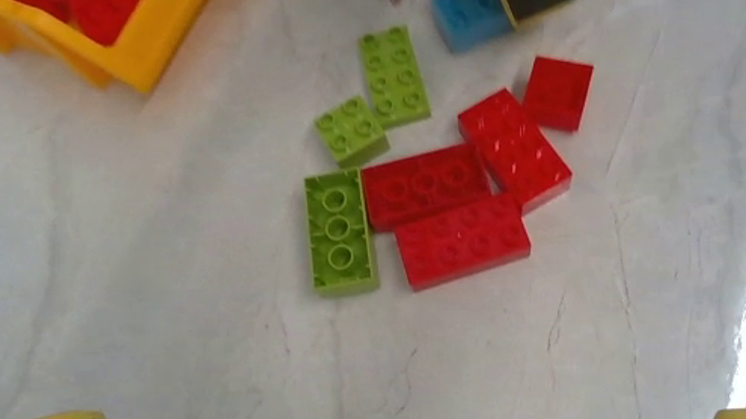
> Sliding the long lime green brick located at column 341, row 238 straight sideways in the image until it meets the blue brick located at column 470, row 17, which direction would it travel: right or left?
right
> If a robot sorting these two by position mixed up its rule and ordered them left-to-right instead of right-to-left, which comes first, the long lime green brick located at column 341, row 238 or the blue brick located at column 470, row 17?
the long lime green brick
